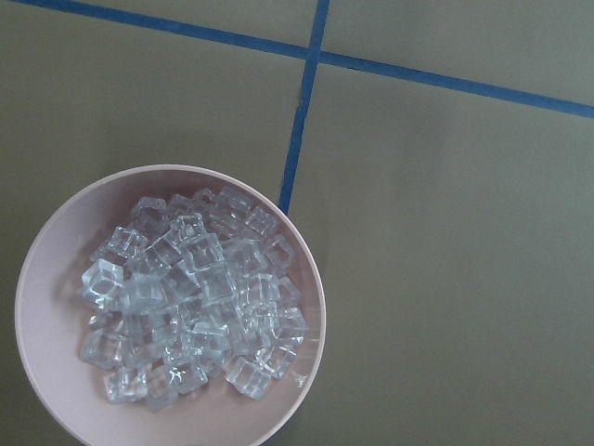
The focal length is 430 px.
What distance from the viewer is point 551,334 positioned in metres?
0.381

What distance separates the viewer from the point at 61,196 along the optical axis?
0.368 m

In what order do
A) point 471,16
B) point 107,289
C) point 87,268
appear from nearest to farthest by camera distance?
1. point 107,289
2. point 87,268
3. point 471,16

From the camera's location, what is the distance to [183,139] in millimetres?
367

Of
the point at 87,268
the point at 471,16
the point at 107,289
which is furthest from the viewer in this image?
the point at 471,16

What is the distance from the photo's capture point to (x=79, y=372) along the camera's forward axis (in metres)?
0.316

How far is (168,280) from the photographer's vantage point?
1.027 feet

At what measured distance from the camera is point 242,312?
0.317 m

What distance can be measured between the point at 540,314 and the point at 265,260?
0.253 meters

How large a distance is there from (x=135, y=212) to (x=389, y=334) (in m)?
0.236

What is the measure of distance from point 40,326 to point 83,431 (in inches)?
3.00

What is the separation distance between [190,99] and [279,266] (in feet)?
0.538

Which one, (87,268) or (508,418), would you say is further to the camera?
(508,418)

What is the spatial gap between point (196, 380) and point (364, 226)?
18.5cm

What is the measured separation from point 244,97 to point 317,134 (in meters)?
0.070

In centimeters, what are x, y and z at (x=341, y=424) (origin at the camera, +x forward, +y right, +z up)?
(38.0, 3.8, -17.9)

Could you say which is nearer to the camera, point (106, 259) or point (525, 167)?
point (106, 259)

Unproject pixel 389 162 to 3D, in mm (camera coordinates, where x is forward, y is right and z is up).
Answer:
(371, 79, 51)

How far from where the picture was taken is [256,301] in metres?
0.317

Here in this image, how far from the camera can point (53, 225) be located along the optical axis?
0.275 metres

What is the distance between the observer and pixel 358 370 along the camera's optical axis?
37.9cm

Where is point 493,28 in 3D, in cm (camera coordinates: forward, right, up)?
(36.7, 16.7, 16.5)
